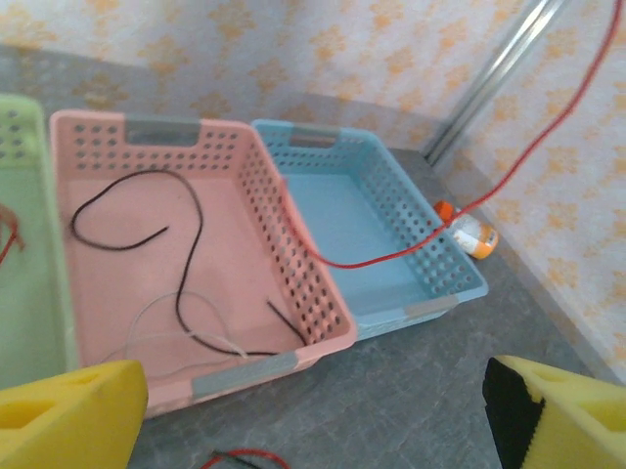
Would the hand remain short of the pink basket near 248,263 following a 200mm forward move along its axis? yes
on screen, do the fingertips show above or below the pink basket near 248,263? below
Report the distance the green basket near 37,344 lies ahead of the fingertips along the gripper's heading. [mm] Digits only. 159
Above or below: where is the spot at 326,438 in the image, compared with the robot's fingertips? below
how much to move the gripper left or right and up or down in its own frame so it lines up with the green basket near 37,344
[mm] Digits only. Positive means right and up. (-216, -135)
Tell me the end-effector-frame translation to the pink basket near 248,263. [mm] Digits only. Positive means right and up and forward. (-73, -145, 305)
